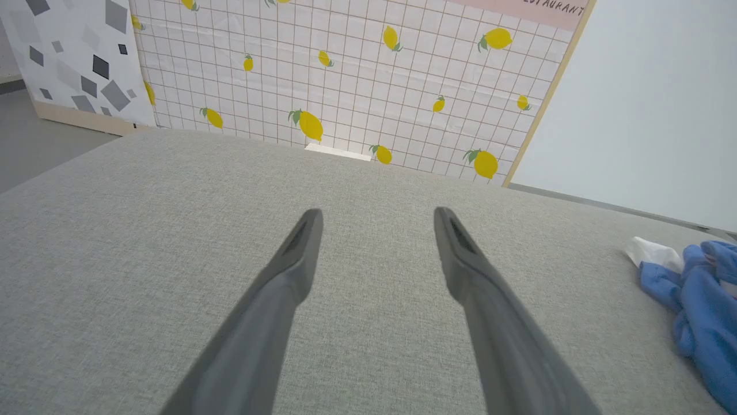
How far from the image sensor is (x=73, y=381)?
0.14 meters

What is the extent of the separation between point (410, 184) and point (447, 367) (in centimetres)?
23.7

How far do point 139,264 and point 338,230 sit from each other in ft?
0.53

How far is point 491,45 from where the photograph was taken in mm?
743

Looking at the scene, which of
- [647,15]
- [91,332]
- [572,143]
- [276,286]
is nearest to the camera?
[276,286]

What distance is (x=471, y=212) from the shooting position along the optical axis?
0.34 meters

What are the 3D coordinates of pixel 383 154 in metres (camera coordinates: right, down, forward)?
(0.051, -0.142, 0.946)

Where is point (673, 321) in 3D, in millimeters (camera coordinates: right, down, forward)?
(283, 116, 242)

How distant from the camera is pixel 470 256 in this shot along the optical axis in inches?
3.20

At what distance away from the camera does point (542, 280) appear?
259 mm

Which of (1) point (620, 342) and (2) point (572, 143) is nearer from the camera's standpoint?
(1) point (620, 342)

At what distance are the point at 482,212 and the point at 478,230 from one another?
4.5cm

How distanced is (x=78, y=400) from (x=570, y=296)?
1.167ft

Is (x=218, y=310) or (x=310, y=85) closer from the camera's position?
(x=218, y=310)

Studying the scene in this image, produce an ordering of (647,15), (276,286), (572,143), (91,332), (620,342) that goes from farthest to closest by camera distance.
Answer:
(572,143) > (647,15) > (620,342) > (91,332) > (276,286)

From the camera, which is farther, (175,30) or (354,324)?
(175,30)

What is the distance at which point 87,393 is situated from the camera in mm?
139

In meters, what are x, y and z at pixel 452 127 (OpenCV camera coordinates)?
(0.261, -0.216, 0.869)

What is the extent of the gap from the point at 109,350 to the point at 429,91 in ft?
2.77

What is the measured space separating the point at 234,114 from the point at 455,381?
996 millimetres

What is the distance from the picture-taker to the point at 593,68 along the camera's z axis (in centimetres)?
90.0

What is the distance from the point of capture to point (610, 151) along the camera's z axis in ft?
3.39

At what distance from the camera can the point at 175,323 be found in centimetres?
17.7
